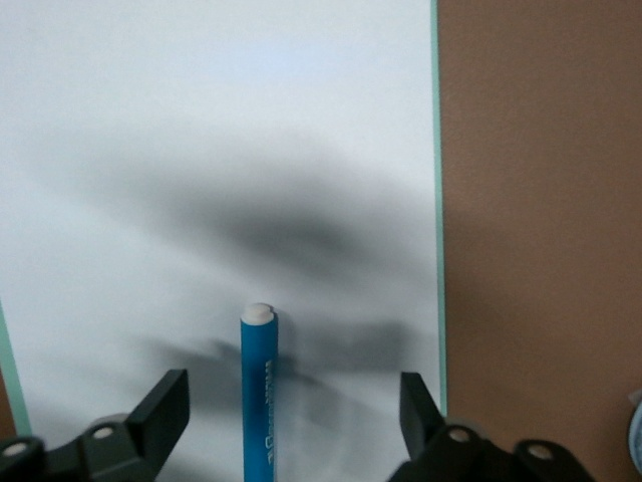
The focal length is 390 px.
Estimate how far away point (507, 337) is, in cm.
19.4
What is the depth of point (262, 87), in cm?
17.0
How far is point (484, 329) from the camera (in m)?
0.193
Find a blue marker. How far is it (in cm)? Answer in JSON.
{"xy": [259, 321], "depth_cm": 17.9}
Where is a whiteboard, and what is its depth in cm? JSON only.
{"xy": [211, 158], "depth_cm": 17.6}
